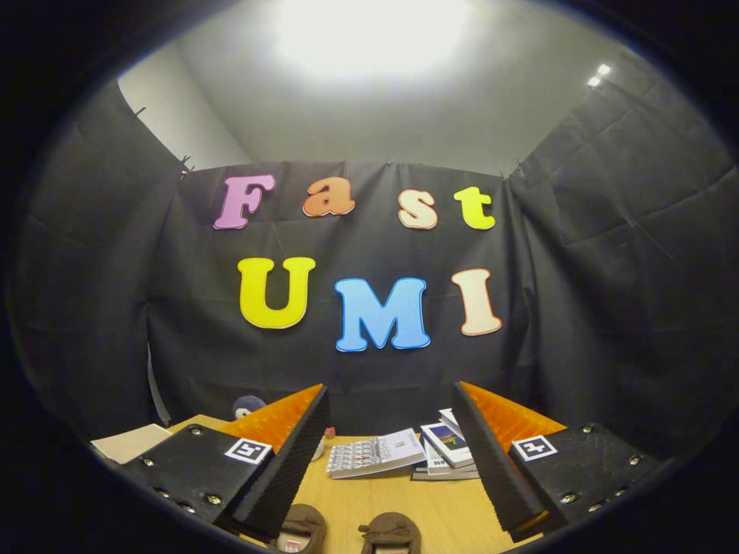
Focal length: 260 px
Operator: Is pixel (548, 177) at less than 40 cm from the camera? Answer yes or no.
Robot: No
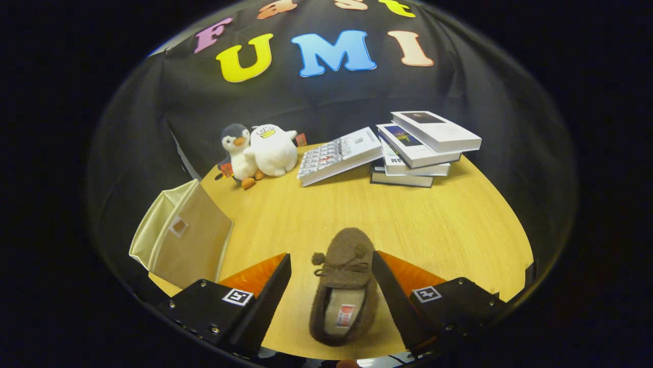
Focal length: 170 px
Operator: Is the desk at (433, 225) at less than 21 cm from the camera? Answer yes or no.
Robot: No
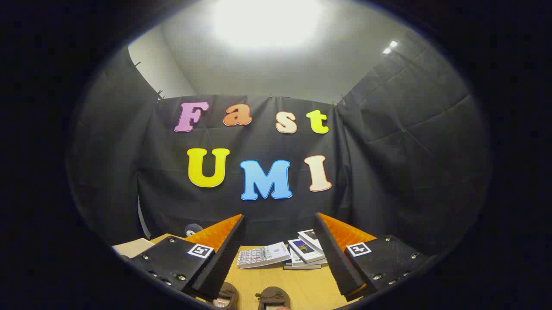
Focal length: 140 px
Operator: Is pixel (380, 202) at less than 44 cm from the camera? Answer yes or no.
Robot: No
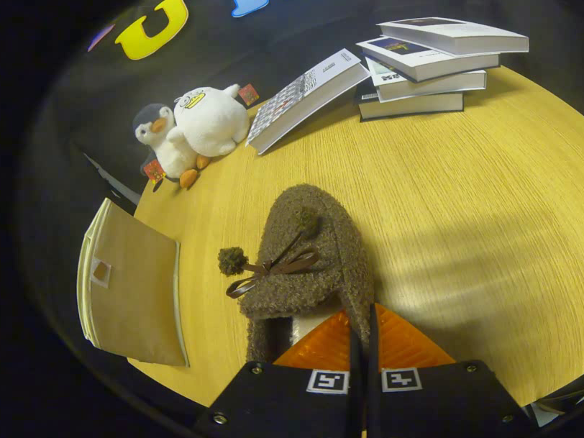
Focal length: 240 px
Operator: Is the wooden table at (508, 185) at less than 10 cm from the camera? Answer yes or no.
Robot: No
